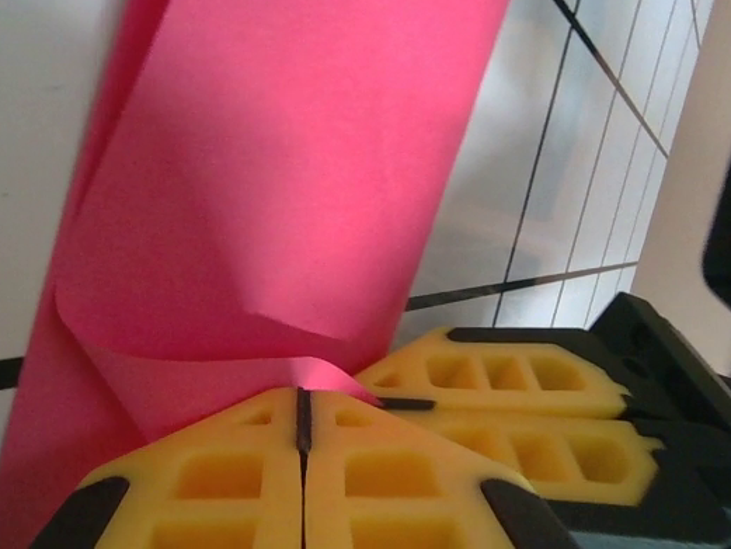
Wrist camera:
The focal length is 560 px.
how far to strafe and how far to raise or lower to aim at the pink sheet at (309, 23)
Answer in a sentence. Aiming the tool tip at the pink sheet without moving forward requires 0.1 cm right and 6.0 cm up.
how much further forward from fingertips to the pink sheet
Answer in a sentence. Looking down the gripper's axis, the fingertips are behind the pink sheet by 2.8 cm.
